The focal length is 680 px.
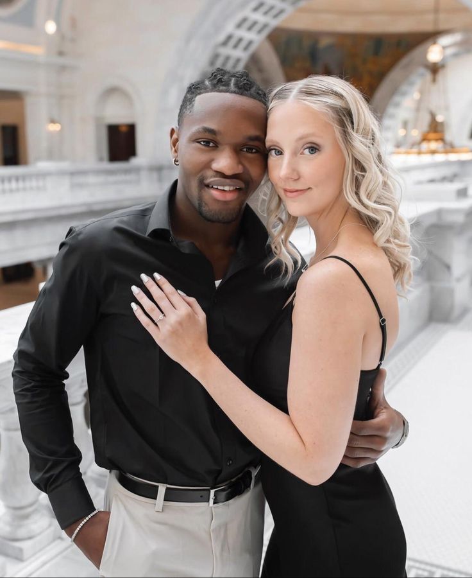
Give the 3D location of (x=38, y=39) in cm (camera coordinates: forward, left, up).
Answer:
(1669, 482, 607)

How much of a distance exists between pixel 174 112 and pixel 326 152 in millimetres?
16582

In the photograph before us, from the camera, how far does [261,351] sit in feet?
5.78

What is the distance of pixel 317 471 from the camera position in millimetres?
1549

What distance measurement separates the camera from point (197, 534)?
179 cm

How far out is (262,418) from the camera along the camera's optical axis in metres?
1.57

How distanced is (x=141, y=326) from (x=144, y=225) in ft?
0.86

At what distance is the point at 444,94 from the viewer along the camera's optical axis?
96.8 feet

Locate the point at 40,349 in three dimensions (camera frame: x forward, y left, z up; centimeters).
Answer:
(173, 49, -15)

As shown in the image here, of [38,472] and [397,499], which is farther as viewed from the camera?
[397,499]

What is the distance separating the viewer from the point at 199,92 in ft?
5.74

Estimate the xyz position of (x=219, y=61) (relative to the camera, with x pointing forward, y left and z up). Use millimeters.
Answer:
(18031, 431, 5972)

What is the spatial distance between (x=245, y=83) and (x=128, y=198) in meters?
13.8

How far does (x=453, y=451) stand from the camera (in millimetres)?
2141

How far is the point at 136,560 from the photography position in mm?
1791

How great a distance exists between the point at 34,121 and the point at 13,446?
1670 centimetres

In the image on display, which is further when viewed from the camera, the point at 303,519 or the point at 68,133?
the point at 68,133

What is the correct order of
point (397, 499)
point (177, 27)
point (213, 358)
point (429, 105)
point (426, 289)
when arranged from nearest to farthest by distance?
point (213, 358) → point (397, 499) → point (426, 289) → point (177, 27) → point (429, 105)

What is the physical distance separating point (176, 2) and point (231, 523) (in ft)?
55.3

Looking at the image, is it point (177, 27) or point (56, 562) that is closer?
point (56, 562)

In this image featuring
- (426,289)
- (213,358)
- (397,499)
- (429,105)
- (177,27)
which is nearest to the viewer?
(213,358)

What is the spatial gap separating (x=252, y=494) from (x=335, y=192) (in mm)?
859

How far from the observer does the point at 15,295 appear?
53.9ft
